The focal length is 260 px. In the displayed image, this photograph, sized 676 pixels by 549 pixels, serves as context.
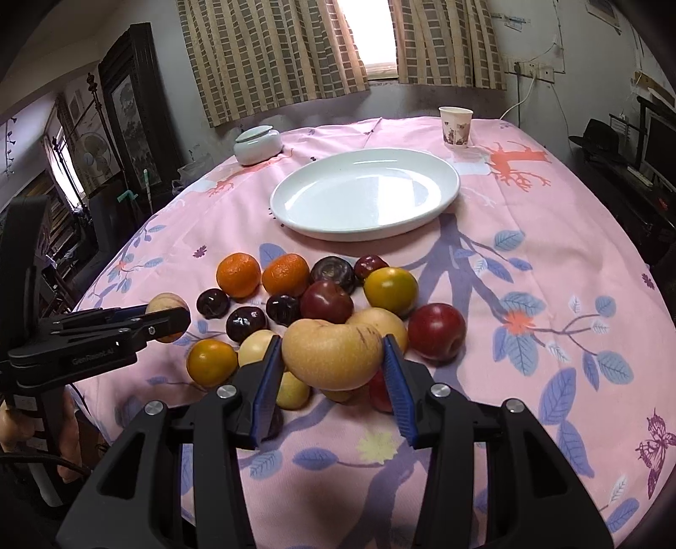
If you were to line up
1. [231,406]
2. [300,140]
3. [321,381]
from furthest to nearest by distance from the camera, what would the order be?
1. [300,140]
2. [321,381]
3. [231,406]

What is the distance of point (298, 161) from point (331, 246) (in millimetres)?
359

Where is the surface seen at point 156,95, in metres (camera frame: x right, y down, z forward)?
(-1.169, -1.184, 1.078)

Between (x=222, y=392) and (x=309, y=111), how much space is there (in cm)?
139.1

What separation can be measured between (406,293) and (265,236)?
216 mm

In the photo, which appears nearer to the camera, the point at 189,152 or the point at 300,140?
the point at 300,140

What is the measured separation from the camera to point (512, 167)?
33.9 cm

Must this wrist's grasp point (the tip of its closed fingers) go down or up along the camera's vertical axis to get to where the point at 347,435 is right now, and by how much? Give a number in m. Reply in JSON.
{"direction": "down", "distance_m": 0.062}

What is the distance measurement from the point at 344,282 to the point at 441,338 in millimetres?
100

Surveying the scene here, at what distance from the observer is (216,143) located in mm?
1382

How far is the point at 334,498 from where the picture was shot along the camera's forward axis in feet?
0.329

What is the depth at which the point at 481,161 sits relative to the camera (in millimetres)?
374

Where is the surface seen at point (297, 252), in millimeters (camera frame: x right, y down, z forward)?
(-42, -26, 289)

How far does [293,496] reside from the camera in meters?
0.105

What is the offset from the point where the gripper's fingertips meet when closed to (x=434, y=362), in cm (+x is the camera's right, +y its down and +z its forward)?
(6.9, 2.4, 3.6)

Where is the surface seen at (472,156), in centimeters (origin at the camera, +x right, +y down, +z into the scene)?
(25.4, -22.1, 39.6)

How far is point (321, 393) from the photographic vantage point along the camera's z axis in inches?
6.53

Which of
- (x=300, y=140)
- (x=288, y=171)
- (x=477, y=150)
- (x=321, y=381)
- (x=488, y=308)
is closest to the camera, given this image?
(x=321, y=381)

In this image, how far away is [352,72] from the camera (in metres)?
0.903

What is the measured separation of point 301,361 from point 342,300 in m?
0.095

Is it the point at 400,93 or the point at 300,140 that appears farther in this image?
the point at 400,93

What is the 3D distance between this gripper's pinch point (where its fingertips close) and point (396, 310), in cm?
7.4

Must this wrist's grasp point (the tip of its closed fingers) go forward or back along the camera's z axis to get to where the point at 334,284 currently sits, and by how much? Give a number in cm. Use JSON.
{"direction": "forward", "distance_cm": 7.3}

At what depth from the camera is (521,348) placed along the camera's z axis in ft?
0.486

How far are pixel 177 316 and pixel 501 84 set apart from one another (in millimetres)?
1268

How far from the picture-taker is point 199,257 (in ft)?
1.118
